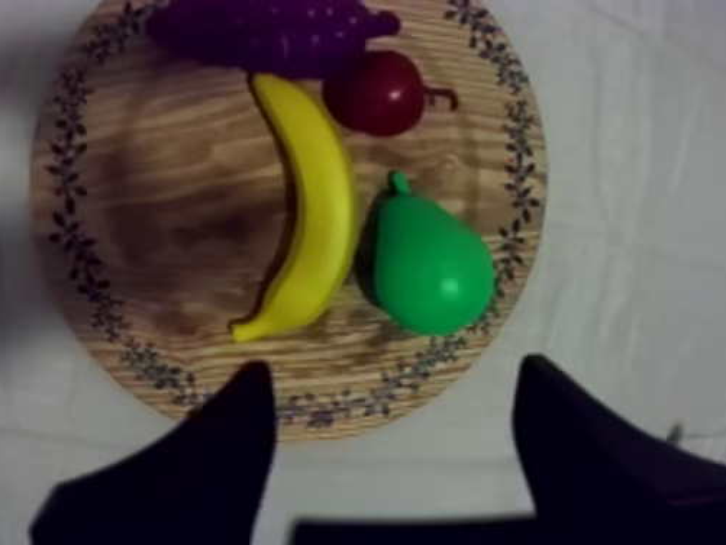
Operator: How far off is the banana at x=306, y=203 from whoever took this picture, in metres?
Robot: About 0.301 metres.
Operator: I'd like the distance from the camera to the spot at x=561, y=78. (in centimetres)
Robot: Roughly 37.3 centimetres from the viewpoint.
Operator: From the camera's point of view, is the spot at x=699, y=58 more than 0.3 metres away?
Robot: Yep.
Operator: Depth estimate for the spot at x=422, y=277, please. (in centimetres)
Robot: The camera is 30.3 centimetres from the spot at x=422, y=277.
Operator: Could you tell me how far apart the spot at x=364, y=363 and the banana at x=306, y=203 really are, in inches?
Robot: They're about 4.5 inches apart.
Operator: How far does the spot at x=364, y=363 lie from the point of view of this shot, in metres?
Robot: I'd say 0.356 metres.
